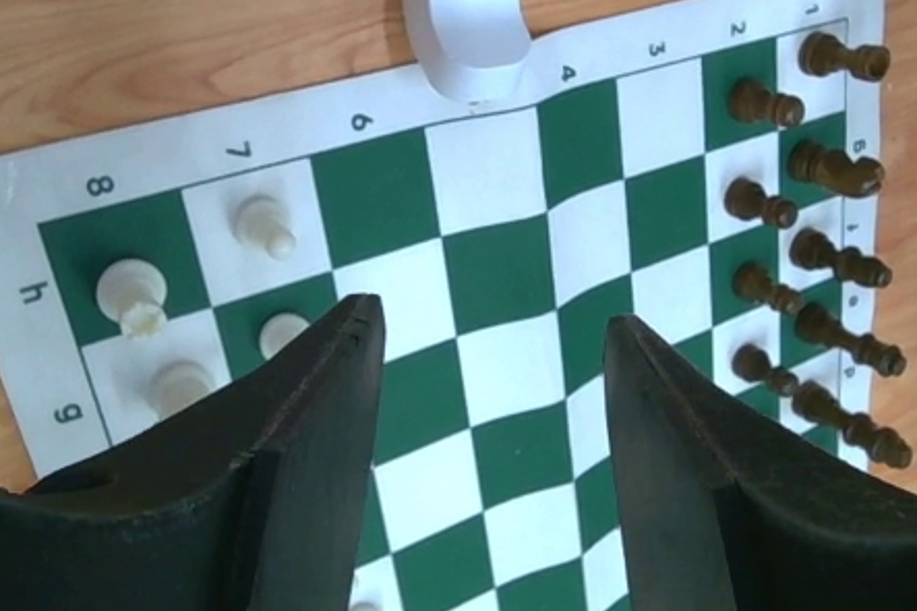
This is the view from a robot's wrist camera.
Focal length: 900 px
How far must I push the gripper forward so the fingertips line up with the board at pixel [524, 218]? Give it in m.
Looks like 0.110m.
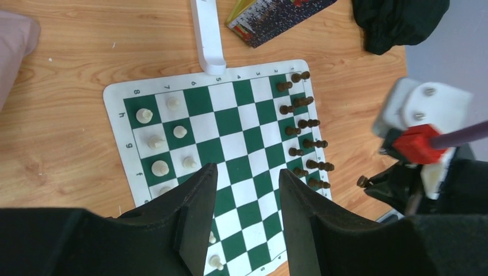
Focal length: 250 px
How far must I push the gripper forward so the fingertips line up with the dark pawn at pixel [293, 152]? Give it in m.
Looks like 0.179m.
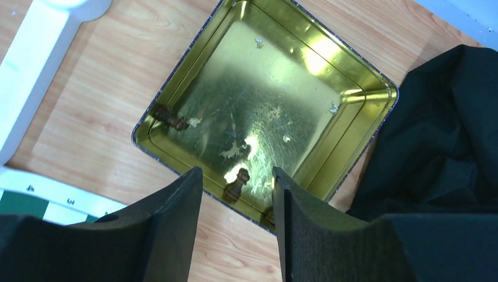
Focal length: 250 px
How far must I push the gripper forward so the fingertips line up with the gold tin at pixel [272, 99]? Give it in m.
Looks like 0.119m.
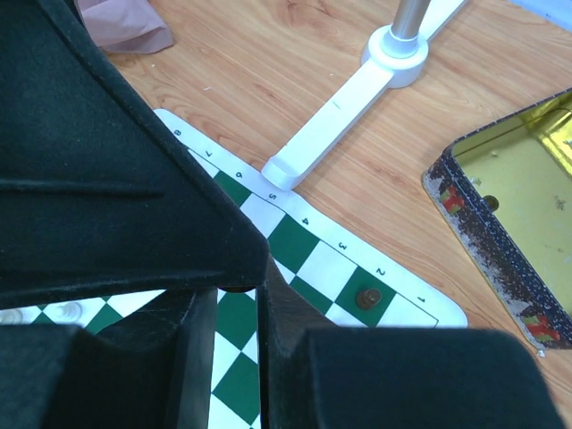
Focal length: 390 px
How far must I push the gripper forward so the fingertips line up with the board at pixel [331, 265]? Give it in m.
Looks like 0.091m.
